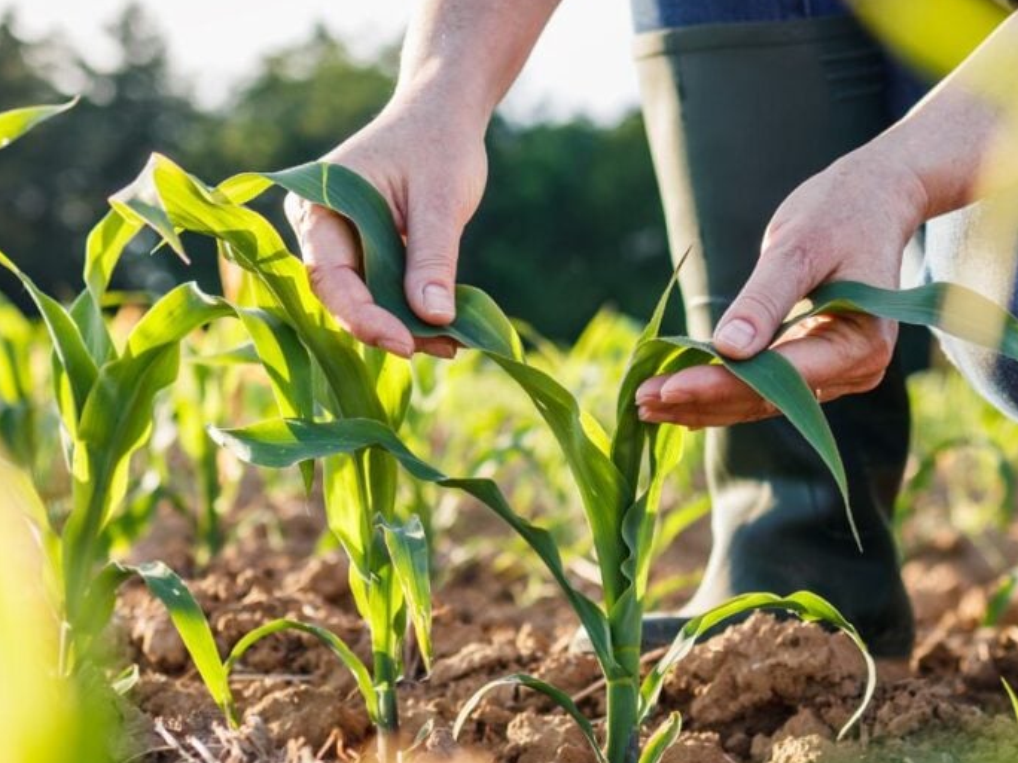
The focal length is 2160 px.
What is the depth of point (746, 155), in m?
1.238
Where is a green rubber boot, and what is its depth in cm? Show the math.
Position in the image: (721, 222)
Endpoints: (741, 24), (881, 655)
Size in pixels = √((881 − 741)² + (655 − 24)²) = 646 px
Real size ≈ 37.1 cm
Distance = focal length × real size / size in pixels = 2160 × 37.1 / 646 = 124.0 cm
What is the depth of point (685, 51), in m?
1.247
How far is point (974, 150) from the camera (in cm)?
95.2
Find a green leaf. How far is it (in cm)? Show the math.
Position in the image: (383, 436)
Endpoints: (215, 429), (607, 628)
Size in pixels = √((607 − 215)² + (628 − 429)²) = 440 px
Real size ≈ 17.8 cm
Distance = focal length × real size / size in pixels = 2160 × 17.8 / 440 = 87.4 cm
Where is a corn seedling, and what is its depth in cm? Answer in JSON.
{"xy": [599, 457], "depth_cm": 89.1}
